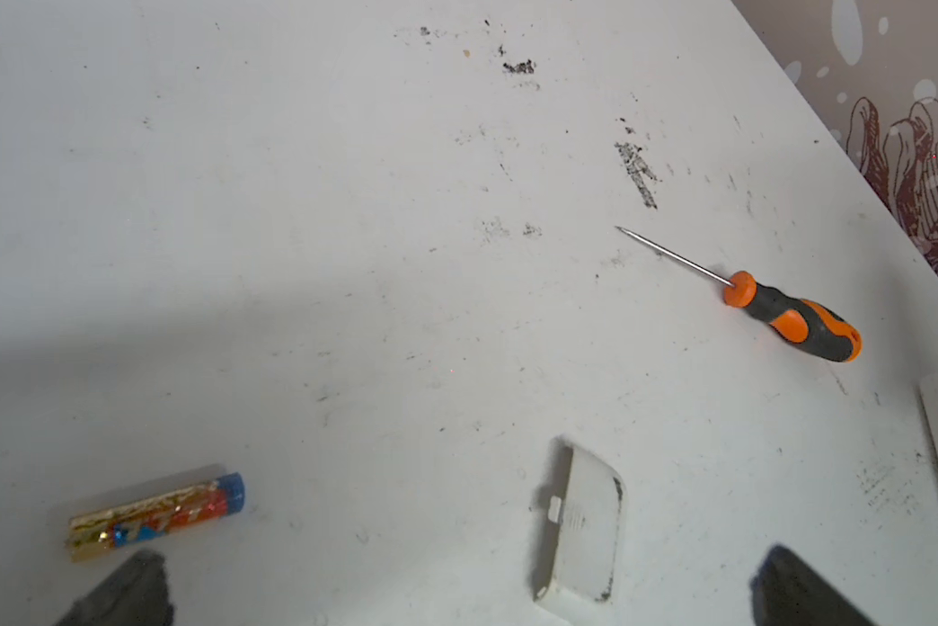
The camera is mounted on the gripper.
Query: Approach-axis distance from fingertips to the orange-and-gold battery located at (157, 526), please.
Result: Around 5 centimetres forward.
Query: sideways move needed to align with the orange-and-gold battery located at (157, 526)?
Result: 8 centimetres to the left, roughly.
Query: right of the claw: the loose white cover located at (575, 531)? Reply YES or NO.
Result: YES.
Query: If the gripper moves 20 centimetres in the direction it points, is it still short of the loose white cover located at (575, 531), or not? Reply YES or NO.
Result: NO.
